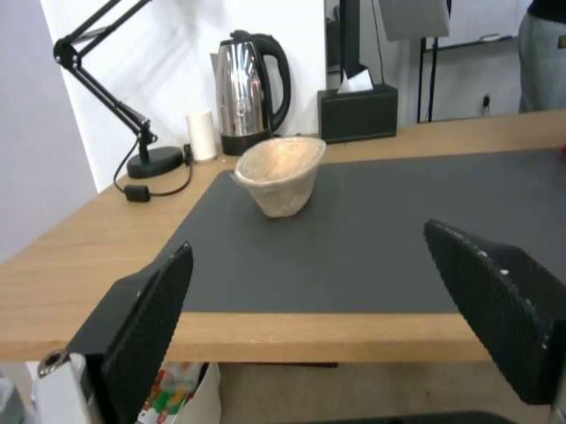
Q1. Measure the black tissue box for me, longest side.
[1] 2.1 cm
[2] 20.3 cm
[3] 9.6 cm
[4] 4.5 cm
A1. 2

Q2. the depth at the black tissue box?
[1] 75.8 cm
[2] 48.4 cm
A2. 1

Q3. Is the kettle farther from the camera than the bowl, or is it the other way around?
[1] the kettle
[2] the bowl
A3. 1

